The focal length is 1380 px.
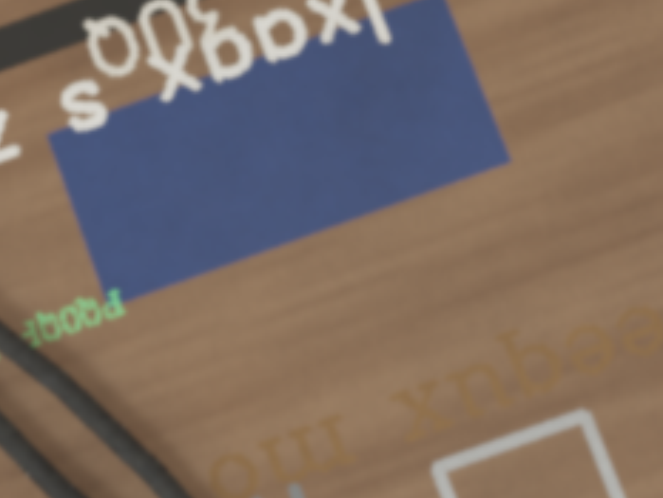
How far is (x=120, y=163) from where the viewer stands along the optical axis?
19.7 centimetres

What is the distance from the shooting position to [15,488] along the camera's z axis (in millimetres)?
192

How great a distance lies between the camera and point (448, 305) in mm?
200

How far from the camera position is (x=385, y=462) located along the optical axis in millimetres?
198
